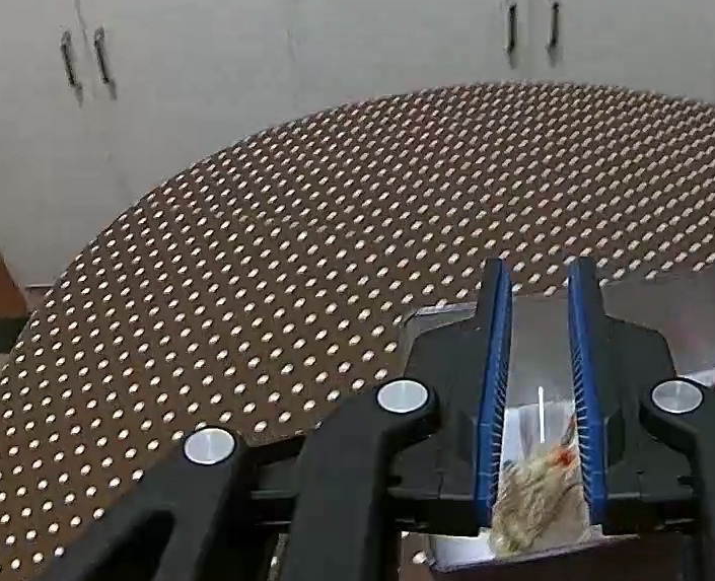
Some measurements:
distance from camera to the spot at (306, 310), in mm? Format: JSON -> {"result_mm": 312}
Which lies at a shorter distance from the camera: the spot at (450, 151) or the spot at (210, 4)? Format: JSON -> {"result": "spot at (450, 151)"}
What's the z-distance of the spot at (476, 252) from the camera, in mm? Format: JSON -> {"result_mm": 328}
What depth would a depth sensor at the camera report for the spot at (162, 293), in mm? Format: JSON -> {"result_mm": 331}
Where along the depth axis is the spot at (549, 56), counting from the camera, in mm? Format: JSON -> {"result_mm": 928}
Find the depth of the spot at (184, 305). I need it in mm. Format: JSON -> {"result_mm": 324}
